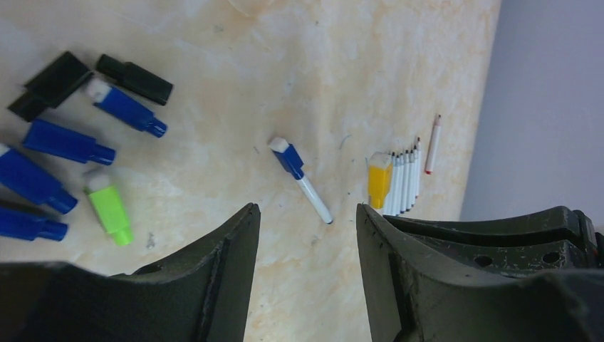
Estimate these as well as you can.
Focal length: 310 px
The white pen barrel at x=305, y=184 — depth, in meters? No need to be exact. It's roughly 0.26 meters from the lens.
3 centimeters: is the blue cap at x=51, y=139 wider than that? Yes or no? no
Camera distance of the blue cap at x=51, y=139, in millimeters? Maybe 131 millimeters.
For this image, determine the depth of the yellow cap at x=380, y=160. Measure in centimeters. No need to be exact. It's roughly 20 centimeters from the lens.
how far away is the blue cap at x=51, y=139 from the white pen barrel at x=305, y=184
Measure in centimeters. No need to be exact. That's roughly 17 centimeters.
